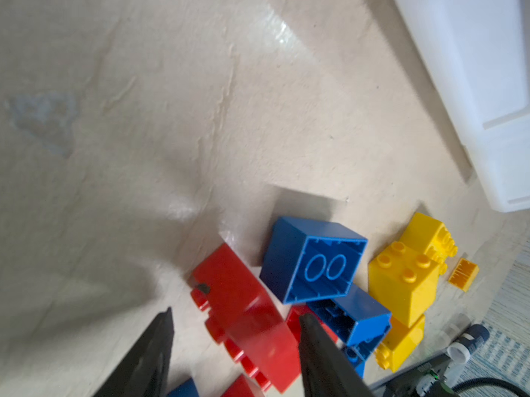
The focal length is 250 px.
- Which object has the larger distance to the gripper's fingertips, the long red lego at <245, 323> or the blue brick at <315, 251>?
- the blue brick
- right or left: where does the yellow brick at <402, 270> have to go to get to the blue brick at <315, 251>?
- left
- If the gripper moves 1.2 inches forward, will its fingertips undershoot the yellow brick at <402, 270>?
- yes
